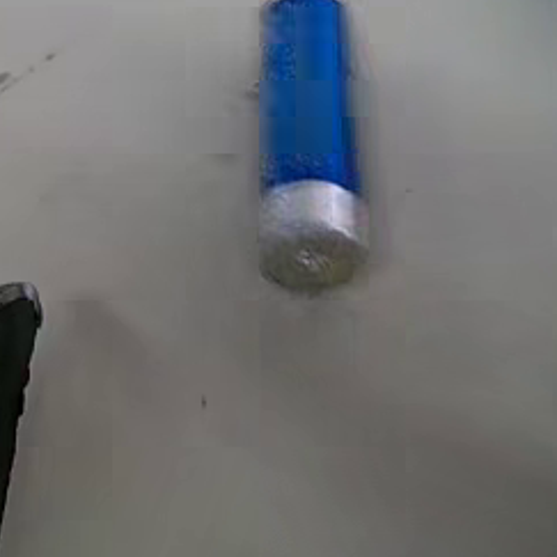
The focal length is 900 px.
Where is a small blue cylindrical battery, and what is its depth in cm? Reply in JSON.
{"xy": [312, 207], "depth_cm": 11.3}
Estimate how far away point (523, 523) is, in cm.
9.2
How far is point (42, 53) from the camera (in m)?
0.138
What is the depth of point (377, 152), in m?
0.123
